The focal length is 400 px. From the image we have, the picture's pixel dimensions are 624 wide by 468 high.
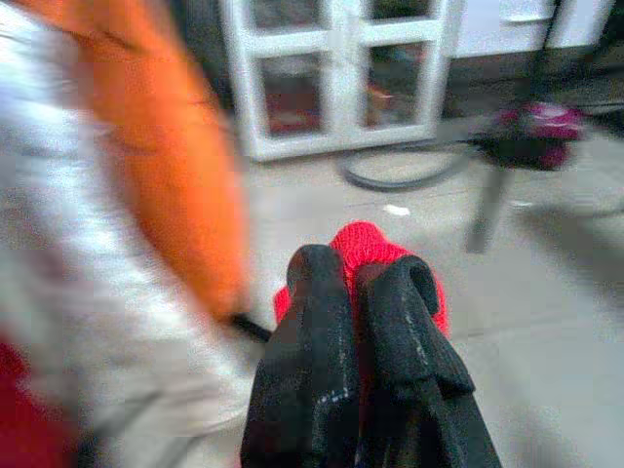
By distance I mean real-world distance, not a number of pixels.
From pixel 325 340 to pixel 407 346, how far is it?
13 mm

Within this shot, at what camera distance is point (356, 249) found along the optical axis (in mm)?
100

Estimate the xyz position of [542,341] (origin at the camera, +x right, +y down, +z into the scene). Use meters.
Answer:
(0.522, 0.242, 0.898)

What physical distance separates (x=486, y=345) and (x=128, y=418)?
0.80 m

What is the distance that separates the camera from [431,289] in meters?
0.09

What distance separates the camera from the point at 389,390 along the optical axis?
0.06m

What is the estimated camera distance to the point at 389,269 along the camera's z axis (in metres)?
0.08

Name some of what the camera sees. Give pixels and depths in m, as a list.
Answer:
- red fabric (364,244): 0.102 m

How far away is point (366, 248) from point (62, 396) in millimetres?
982

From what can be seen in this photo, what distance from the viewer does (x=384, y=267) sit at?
0.272 feet

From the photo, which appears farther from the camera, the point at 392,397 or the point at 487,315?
the point at 487,315

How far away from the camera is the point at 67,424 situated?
84.8cm

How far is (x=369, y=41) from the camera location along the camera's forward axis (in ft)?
4.14

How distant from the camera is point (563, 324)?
0.93 meters

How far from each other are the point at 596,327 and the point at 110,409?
111.3 cm

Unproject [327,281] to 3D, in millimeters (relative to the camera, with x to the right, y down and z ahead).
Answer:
(3, 9, 80)
